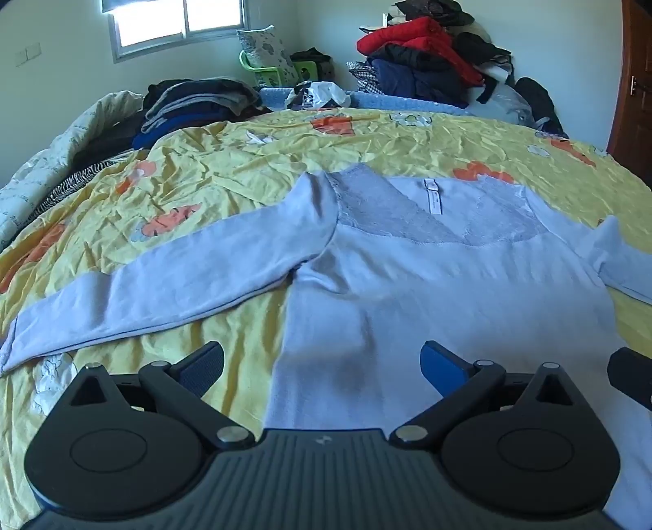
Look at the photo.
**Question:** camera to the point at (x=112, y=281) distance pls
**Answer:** roughly 255 mm

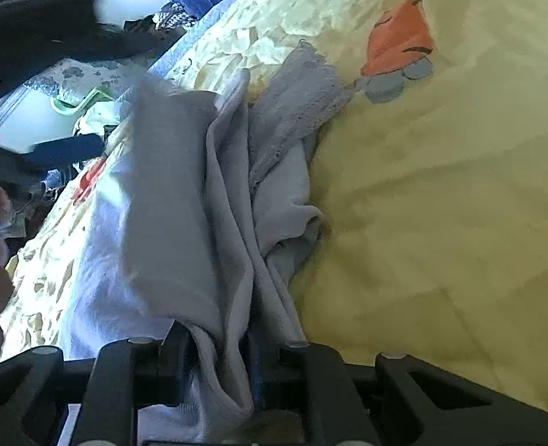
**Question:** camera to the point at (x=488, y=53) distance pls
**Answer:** roughly 156 mm

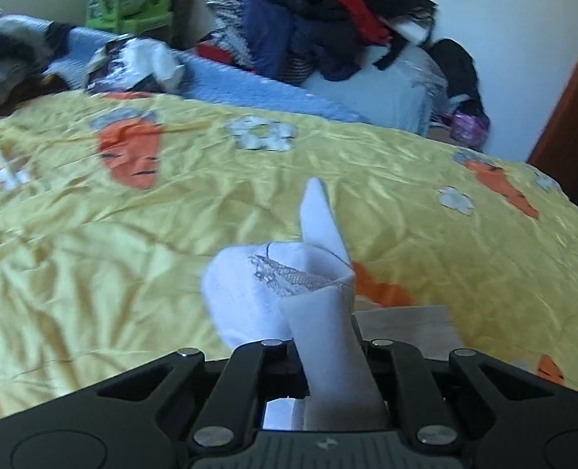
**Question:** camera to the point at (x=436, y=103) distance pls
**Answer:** roughly 1476 mm

